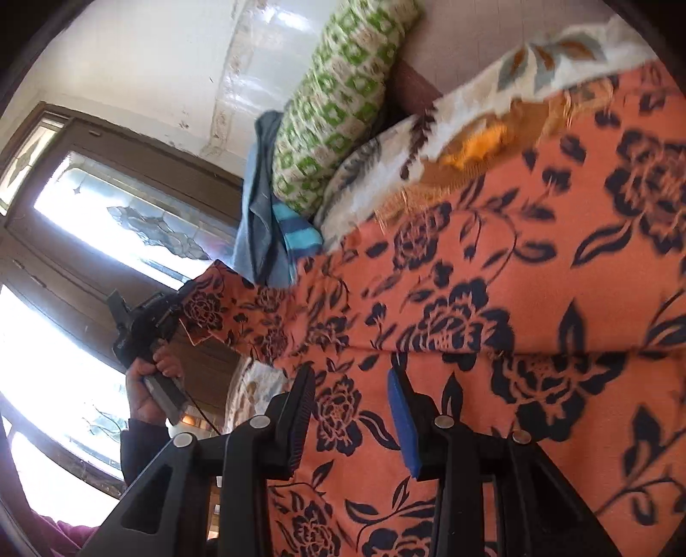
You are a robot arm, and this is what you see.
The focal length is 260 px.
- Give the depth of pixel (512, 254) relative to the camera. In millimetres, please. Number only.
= 126
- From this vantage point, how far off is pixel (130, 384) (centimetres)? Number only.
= 23.1
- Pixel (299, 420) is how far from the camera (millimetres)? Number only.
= 85
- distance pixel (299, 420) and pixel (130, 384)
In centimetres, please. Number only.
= 29.9
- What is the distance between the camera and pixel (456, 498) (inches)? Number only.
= 1.8
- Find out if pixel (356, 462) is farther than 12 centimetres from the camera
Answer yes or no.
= yes
